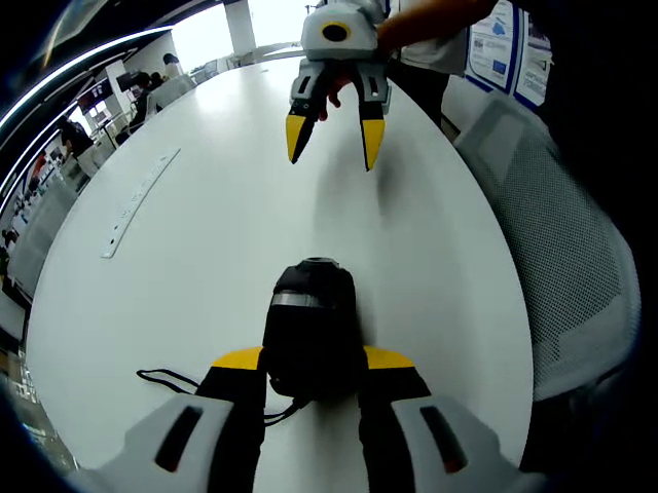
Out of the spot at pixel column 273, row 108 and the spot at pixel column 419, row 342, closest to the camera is the spot at pixel column 419, row 342.
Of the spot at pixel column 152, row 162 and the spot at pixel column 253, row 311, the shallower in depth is the spot at pixel column 253, row 311.
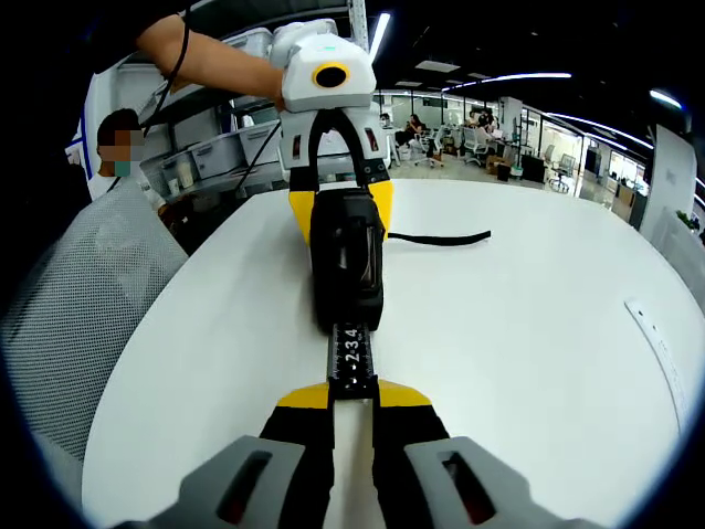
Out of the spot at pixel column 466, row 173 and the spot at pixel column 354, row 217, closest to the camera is the spot at pixel column 354, row 217.
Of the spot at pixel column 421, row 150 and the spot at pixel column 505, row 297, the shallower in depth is the spot at pixel column 505, row 297.
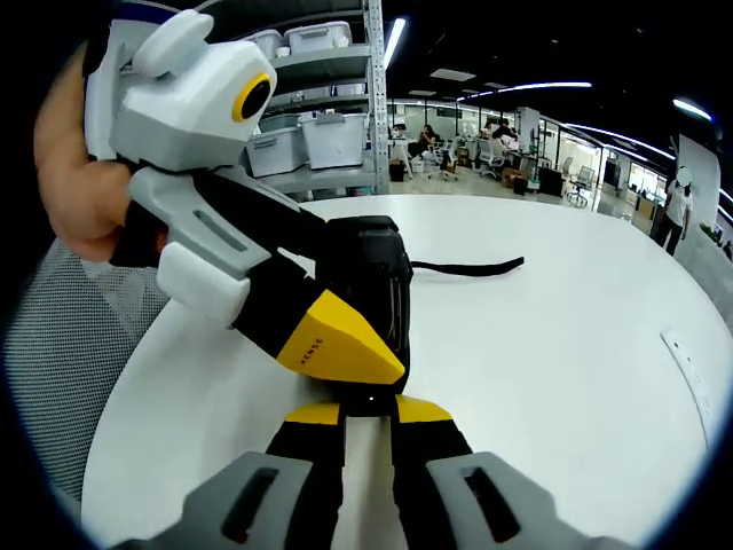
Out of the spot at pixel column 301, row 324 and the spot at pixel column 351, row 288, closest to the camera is the spot at pixel column 301, row 324.
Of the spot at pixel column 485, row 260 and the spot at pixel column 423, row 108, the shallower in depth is the spot at pixel column 485, row 260.
